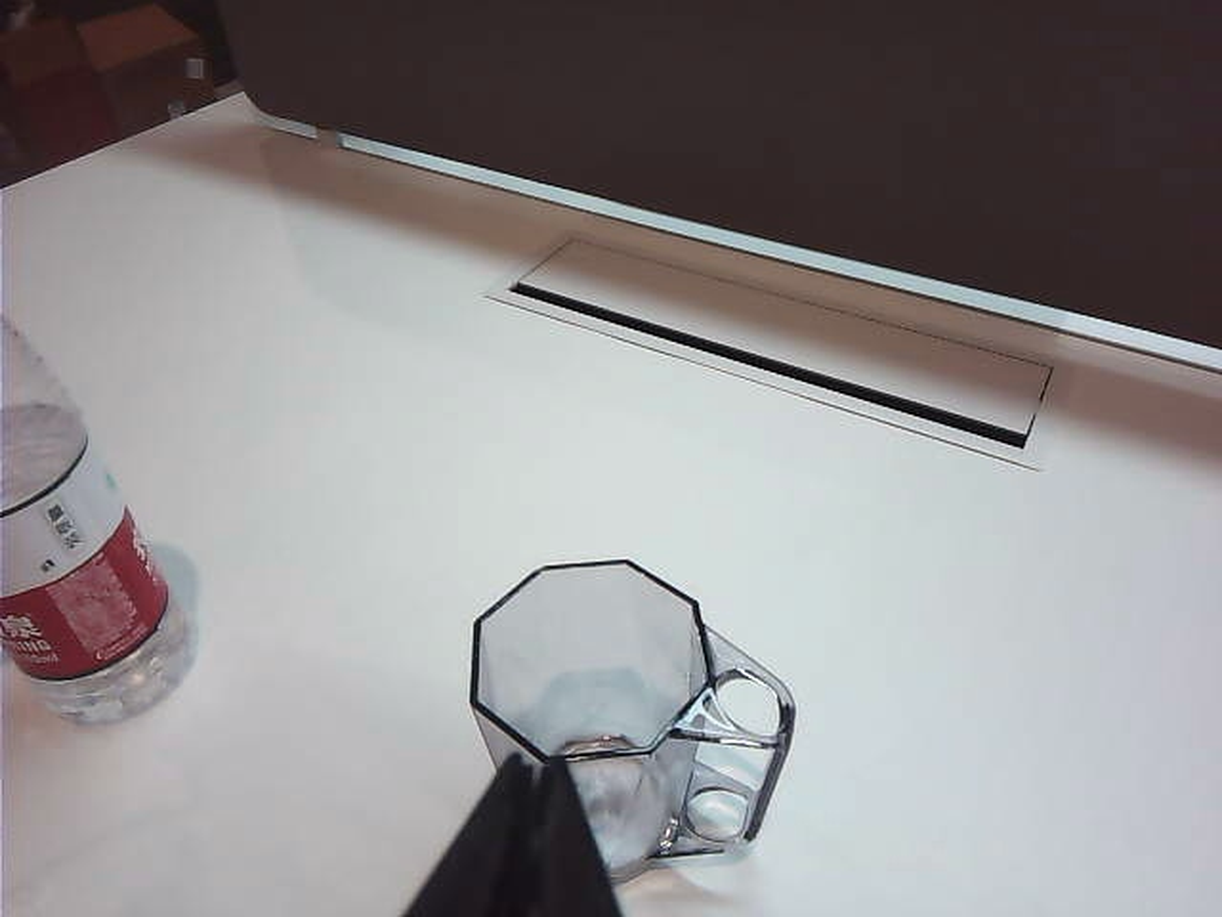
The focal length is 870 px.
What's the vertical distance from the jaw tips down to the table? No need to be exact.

The tips are 24 cm up.

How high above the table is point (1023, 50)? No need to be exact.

It's 18 cm up.

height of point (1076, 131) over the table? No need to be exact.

Its height is 14 cm.

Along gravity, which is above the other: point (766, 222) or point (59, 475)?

It's point (59, 475).

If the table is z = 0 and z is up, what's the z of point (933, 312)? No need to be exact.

Its height is 0 cm.

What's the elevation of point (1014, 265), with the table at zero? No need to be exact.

Its height is 5 cm.

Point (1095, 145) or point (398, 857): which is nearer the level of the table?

Point (398, 857) is lower.

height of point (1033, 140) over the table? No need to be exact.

It's 13 cm up.

